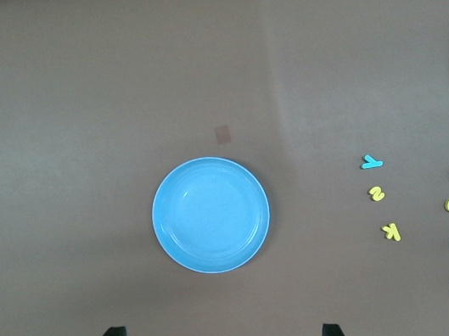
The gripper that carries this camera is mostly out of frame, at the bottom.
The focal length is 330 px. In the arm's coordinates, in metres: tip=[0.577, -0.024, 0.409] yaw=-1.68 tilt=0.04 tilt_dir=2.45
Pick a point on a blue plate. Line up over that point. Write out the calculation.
Blue plate: at (212, 215)
Spot straight below the gripper: (246, 214)
Gap right in the image ~ -0.059 m
Gap up in the image ~ 0.000 m
Image right, in the arm's axes = (cos(yaw), sin(yaw)) = (cos(-1.68), sin(-1.68)) = (-0.109, -0.994)
Image up, in the arm's axes = (-sin(yaw), cos(yaw)) = (0.994, -0.109)
Move = gap right * image right + gap up * image up = -0.059 * (-0.109, -0.994) + 0.000 * (0.994, -0.109) = (0.006, 0.059) m
Goal = tip + move = (0.577, -0.024) + (0.006, 0.059) = (0.583, 0.035) m
Distance to move = sqrt(0.006**2 + 0.059**2) = 0.059 m
Lined up before moving (within 0.02 m)? 0.059 >= 0.02, so no
